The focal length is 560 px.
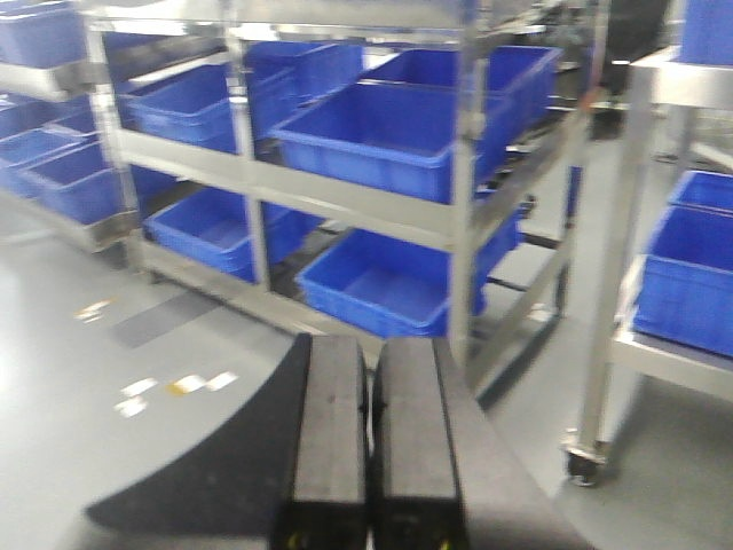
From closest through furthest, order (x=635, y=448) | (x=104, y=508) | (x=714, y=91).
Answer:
(x=104, y=508)
(x=714, y=91)
(x=635, y=448)

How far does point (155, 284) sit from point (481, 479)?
7.543 ft

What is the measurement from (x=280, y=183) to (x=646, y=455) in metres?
1.071

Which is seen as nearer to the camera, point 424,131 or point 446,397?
point 446,397

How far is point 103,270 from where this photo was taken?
2.363 metres

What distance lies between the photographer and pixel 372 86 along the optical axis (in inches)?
60.84

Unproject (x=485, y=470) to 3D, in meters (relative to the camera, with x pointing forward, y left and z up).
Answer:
(0.077, -0.018, -0.030)

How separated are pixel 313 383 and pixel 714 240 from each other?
4.288ft

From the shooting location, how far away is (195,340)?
6.137ft

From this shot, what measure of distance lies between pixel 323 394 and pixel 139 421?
5.219 ft

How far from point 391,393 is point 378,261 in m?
1.594

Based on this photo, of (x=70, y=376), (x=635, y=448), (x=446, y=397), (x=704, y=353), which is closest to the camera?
(x=446, y=397)

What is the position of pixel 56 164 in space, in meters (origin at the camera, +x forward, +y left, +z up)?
(2.265, 1.175, 0.333)

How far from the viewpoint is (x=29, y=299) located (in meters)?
2.143

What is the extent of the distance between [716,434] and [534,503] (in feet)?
5.166

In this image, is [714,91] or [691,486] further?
[691,486]

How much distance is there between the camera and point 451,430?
0.086m

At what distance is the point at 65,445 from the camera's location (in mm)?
1434

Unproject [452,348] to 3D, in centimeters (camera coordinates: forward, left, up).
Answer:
(127.6, -22.6, -22.7)

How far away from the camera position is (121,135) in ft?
6.065

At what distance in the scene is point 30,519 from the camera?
1.222 metres

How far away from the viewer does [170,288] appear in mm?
2207

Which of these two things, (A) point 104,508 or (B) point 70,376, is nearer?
(A) point 104,508
